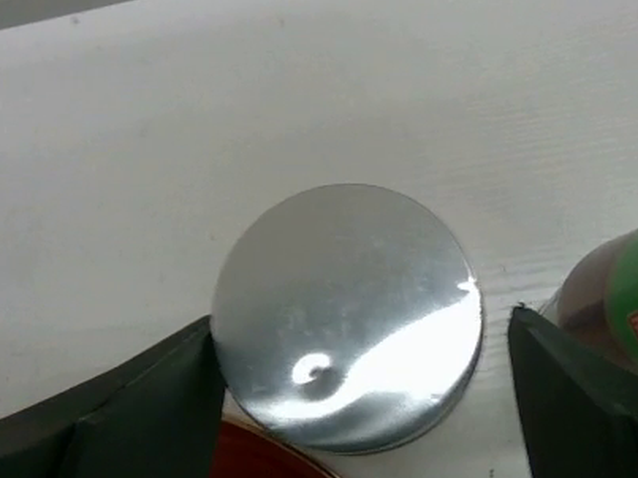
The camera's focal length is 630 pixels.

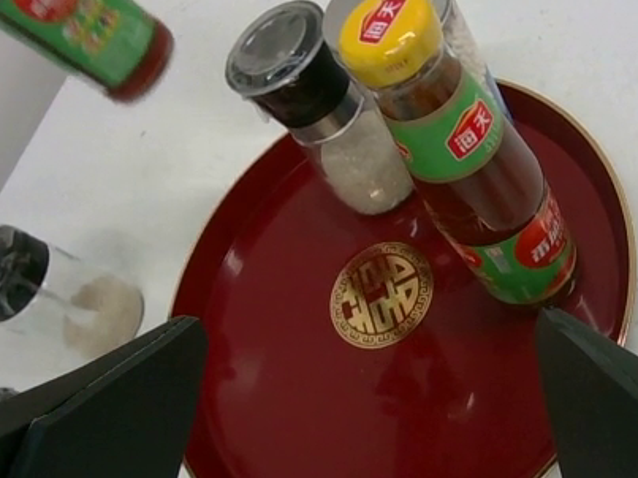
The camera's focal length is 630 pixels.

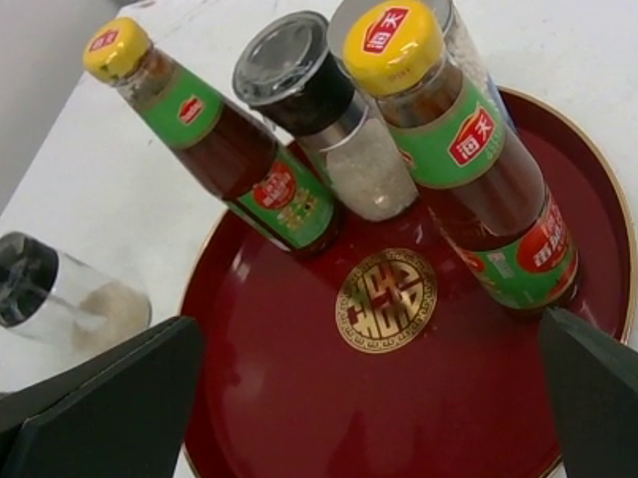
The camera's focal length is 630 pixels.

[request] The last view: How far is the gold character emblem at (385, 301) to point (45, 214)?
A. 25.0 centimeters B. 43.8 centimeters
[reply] B. 43.8 centimeters
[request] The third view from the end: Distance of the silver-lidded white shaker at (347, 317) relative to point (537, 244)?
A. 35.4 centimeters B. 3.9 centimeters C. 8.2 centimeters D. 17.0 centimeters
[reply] D. 17.0 centimeters
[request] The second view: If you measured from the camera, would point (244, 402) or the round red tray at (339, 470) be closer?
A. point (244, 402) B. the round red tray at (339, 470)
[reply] B. the round red tray at (339, 470)
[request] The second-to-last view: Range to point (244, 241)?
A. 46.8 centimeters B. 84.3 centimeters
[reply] A. 46.8 centimeters
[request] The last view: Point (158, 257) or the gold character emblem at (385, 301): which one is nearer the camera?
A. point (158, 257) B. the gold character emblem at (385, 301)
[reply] B. the gold character emblem at (385, 301)
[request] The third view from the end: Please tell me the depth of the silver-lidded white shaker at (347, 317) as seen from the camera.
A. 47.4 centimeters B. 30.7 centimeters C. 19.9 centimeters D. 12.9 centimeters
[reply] D. 12.9 centimeters
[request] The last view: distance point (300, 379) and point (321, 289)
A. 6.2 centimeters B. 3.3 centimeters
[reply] A. 6.2 centimeters
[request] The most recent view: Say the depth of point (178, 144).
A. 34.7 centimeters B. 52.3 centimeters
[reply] A. 34.7 centimeters
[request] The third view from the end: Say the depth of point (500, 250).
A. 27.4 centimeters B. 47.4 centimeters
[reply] A. 27.4 centimeters
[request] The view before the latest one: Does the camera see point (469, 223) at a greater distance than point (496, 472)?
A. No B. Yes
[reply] A. No
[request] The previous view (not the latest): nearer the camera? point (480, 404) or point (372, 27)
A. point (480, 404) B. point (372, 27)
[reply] B. point (372, 27)
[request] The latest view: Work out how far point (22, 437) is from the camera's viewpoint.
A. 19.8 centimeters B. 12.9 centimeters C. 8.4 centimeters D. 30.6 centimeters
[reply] C. 8.4 centimeters
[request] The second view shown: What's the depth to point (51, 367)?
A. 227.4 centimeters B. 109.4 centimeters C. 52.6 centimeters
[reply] C. 52.6 centimeters
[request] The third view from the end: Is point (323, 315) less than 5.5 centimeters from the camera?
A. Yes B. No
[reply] B. No
